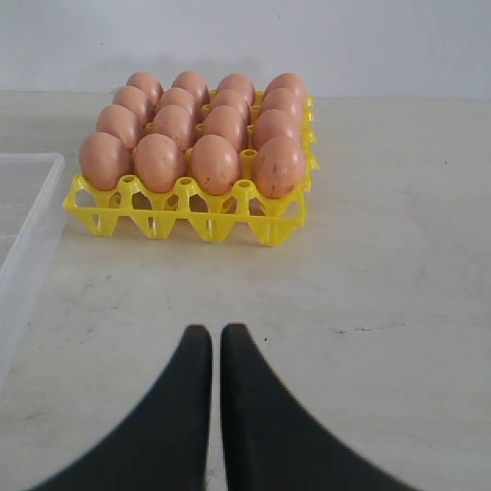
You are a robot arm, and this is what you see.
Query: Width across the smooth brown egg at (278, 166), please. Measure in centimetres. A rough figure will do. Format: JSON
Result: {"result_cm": 5}
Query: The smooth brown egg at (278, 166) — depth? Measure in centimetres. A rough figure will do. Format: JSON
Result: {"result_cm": 41}
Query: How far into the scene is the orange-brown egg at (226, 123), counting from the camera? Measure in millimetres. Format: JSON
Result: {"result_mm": 444}
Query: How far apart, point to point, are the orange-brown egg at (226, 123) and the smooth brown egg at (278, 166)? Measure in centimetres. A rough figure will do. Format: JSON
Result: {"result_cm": 7}
